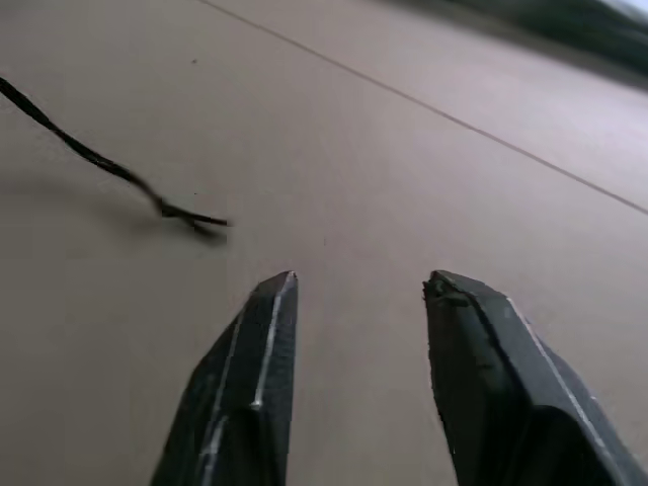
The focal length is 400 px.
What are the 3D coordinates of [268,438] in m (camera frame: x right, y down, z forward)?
(-0.008, 0.031, 0.062)

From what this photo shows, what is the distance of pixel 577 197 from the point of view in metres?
0.240

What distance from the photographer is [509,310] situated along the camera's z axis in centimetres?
7.0

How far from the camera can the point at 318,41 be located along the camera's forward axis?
27.9 centimetres

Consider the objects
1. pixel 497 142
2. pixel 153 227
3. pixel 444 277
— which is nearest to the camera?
pixel 444 277

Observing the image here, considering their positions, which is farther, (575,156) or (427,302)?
(575,156)

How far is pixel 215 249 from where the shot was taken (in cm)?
15.6

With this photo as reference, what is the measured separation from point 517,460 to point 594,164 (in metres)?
0.273

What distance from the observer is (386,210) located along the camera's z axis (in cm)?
19.4

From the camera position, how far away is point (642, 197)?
0.838ft

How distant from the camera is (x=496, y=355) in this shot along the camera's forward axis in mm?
62

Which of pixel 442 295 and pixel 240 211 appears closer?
pixel 442 295

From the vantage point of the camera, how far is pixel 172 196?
0.166 meters

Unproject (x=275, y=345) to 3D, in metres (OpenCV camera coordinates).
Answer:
(-0.008, 0.018, 0.070)

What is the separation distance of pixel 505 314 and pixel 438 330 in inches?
0.73

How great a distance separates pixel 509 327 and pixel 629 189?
0.261 m

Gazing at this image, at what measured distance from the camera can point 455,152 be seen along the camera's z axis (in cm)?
23.9

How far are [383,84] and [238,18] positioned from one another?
111 millimetres

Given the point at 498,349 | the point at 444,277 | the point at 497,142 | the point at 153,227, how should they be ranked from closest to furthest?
1. the point at 498,349
2. the point at 444,277
3. the point at 153,227
4. the point at 497,142

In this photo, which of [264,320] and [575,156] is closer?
[264,320]

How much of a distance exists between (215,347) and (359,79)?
0.236 m

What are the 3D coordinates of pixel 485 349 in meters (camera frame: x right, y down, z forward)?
(0.027, 0.017, 0.064)

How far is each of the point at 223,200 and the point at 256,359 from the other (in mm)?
118
